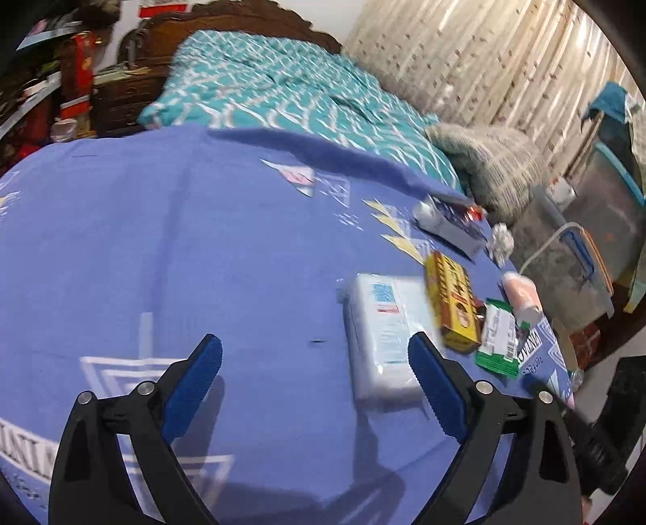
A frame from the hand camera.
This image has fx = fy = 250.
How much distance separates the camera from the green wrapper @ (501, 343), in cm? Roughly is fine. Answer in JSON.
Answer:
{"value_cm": 22}
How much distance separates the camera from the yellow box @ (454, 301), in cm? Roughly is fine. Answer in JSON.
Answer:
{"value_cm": 23}
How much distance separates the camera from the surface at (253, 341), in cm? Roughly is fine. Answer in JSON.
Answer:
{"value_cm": 16}
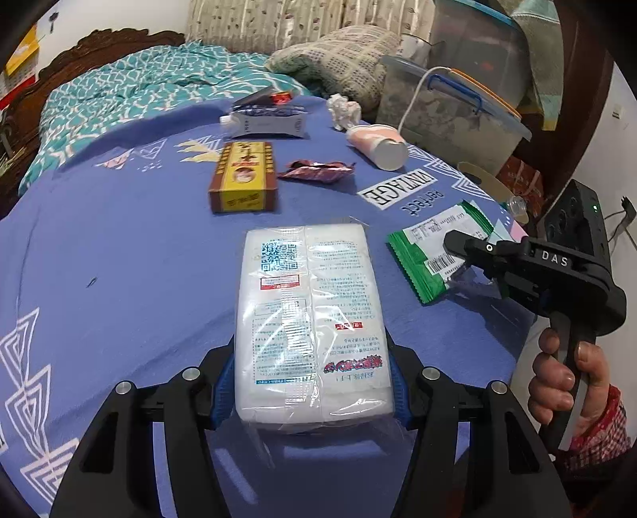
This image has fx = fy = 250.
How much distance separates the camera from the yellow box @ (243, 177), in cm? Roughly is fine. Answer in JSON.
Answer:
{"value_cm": 20}
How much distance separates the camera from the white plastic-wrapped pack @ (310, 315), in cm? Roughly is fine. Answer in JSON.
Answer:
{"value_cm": 10}
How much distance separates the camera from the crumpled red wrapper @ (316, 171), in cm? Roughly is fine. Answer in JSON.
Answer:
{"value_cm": 24}
